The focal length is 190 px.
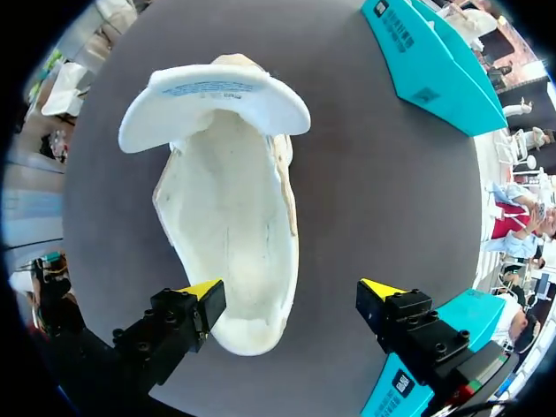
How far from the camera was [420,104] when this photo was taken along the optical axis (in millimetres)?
228

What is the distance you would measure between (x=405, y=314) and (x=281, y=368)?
0.849ft

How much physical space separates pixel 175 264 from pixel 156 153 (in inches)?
5.63

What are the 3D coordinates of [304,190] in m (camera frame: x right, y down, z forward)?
(0.031, -0.021, 0.215)

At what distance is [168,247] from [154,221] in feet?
0.124

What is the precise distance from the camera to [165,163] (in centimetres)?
19.9

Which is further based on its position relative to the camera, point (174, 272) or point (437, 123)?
point (437, 123)

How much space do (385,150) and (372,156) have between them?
0.029m

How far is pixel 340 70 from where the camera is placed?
224mm

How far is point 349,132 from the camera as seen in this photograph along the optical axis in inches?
8.74

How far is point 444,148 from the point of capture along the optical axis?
244 millimetres

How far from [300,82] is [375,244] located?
0.813 feet

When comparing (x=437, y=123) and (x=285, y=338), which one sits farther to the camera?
(x=437, y=123)

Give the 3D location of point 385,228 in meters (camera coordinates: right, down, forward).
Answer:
(0.148, 0.027, 0.225)

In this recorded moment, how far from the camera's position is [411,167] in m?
0.232

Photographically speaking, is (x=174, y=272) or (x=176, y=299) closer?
(x=176, y=299)

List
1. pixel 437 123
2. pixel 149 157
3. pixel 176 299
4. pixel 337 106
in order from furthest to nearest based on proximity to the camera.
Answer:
pixel 437 123, pixel 337 106, pixel 149 157, pixel 176 299

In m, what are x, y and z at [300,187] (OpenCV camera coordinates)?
(0.026, -0.024, 0.215)

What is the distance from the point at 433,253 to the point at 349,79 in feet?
1.082

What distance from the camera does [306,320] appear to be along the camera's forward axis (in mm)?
213

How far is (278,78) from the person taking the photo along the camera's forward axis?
21.4 cm

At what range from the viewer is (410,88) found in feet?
0.666

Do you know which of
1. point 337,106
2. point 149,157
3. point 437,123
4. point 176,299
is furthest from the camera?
point 437,123
